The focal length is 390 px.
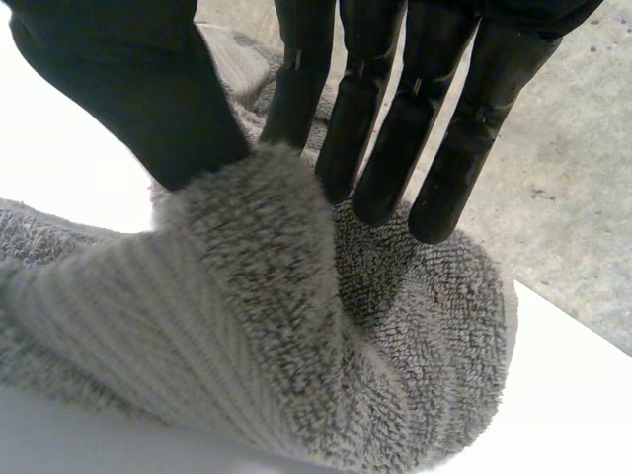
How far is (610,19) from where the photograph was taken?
16.34 inches

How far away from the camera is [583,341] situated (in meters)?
0.477

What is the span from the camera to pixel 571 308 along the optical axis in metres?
0.505

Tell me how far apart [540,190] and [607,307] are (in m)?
0.176

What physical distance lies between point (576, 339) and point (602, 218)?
15.1 cm

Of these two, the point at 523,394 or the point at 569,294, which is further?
the point at 569,294

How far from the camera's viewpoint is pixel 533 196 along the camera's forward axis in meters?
0.483

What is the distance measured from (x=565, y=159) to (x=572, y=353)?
22.8 centimetres

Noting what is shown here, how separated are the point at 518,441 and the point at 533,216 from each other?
28.8cm

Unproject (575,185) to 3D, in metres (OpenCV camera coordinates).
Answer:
(0.318, -0.059, 0.466)

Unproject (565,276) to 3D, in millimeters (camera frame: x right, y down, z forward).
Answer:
(326, 54, 497)

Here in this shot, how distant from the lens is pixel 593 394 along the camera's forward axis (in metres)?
0.399

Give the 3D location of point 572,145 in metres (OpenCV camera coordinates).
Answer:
(0.307, -0.104, 0.456)

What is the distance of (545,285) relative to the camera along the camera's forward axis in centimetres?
50.7

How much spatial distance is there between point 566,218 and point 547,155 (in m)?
0.083

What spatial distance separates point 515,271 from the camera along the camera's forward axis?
20.22 inches

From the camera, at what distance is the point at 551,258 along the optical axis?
0.496m

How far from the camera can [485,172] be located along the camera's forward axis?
493 millimetres

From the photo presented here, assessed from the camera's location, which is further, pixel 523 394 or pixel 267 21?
pixel 267 21

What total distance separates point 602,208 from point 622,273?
0.086 m
